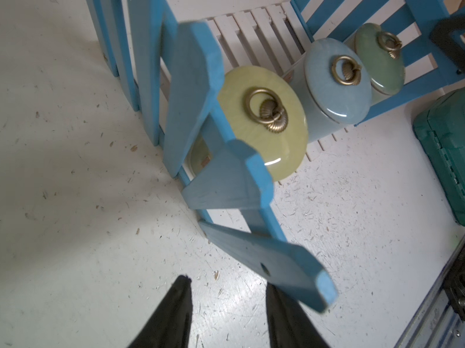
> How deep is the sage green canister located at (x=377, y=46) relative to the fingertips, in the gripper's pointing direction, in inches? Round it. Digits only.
7
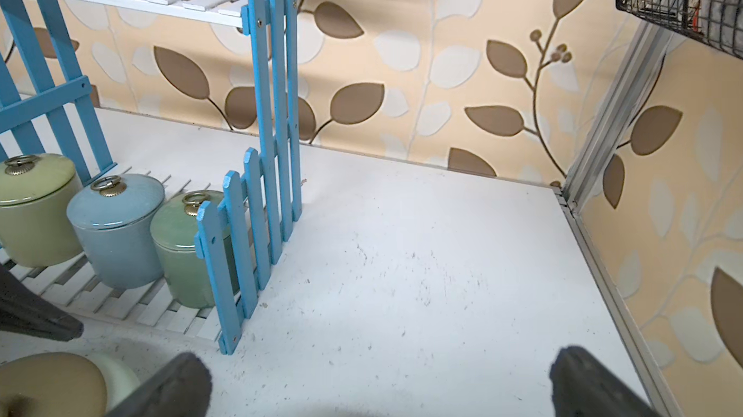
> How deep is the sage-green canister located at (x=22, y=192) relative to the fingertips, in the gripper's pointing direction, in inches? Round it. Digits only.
9
